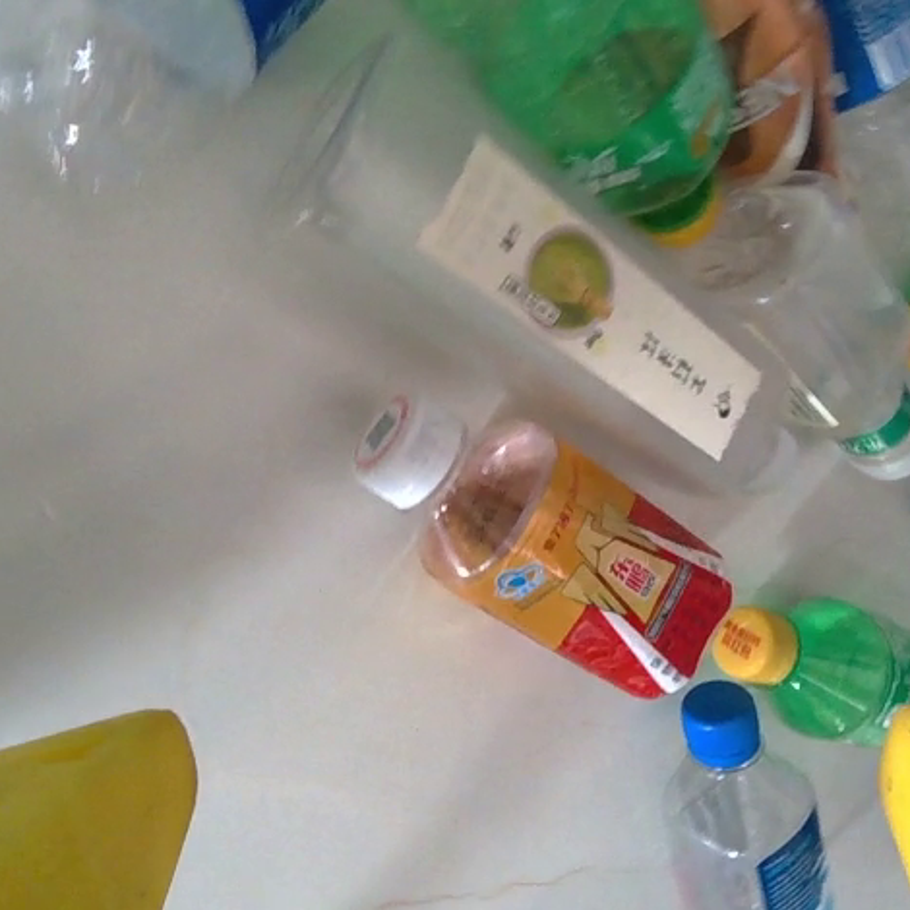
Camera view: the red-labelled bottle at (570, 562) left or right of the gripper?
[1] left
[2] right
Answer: [2] right
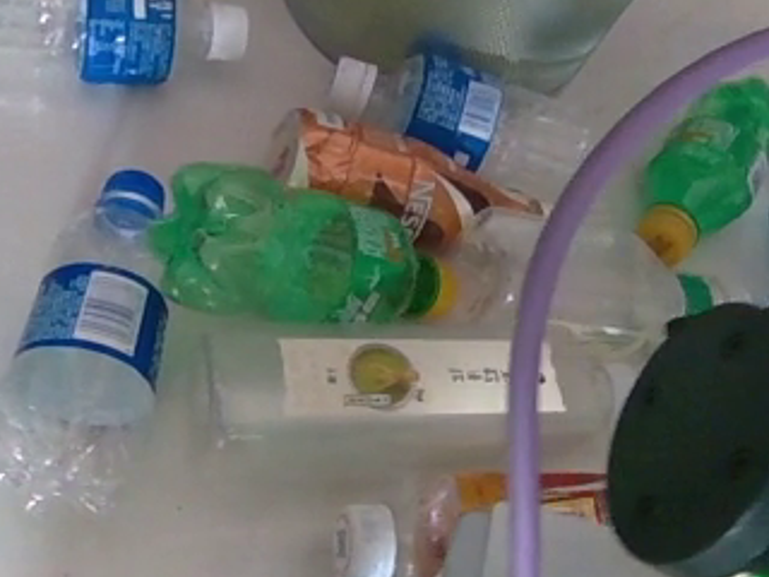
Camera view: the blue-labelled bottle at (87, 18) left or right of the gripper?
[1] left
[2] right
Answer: [1] left
